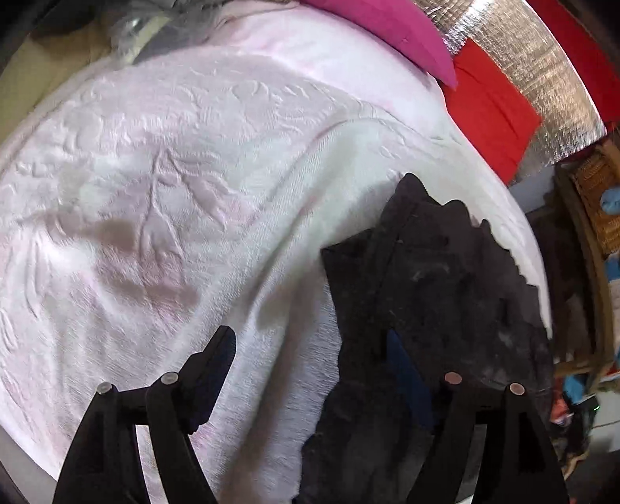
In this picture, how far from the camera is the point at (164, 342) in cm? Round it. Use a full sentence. The point at (164, 342) has a depth from the camera of 12 centimeters.
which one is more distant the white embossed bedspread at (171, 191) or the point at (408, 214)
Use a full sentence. Between the white embossed bedspread at (171, 191) and the point at (408, 214), the more distant from the lens is the point at (408, 214).
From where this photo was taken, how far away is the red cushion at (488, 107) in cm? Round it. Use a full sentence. The z-distance from the camera to the red cushion at (488, 107) is 49 centimeters.
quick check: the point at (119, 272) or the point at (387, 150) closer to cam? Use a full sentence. Of the point at (119, 272) and the point at (387, 150), the one in front from the camera's view is the point at (119, 272).
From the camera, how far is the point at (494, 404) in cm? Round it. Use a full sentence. From where the picture was taken, the point at (494, 404) is about 5 centimeters away.
